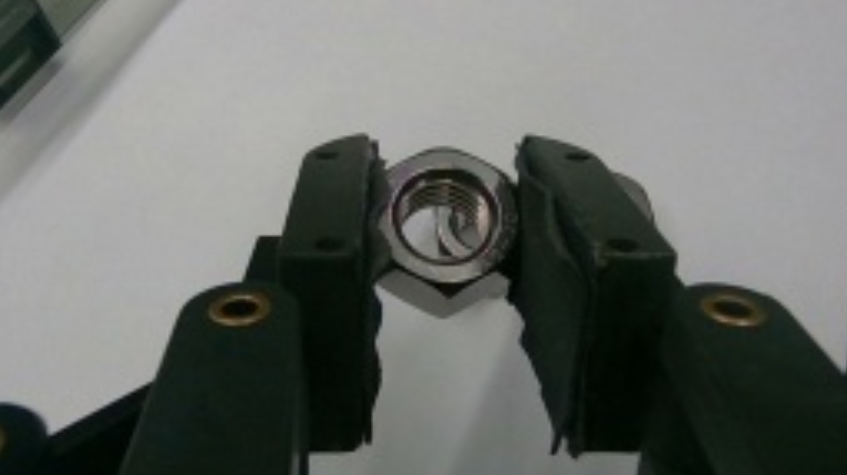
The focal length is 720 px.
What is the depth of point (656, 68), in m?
0.173
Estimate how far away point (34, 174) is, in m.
0.176
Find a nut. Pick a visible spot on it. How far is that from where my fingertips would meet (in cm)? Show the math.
Where the fingertips would meet: pixel (462, 241), depth ≈ 11.2 cm
Nut: pixel (443, 184), depth ≈ 11.1 cm
Forward = object depth - fingertip depth = 11.1 - 11.2 = -0.1 cm
Right of the fingertips ≈ -0.3 cm
Down from the fingertips ≈ -0.9 cm
Distance = √(forward² + right² + down²) = √((-0.1)² + (-0.3)² + (-0.9)²) = 1.0 cm
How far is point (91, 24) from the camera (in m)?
0.204
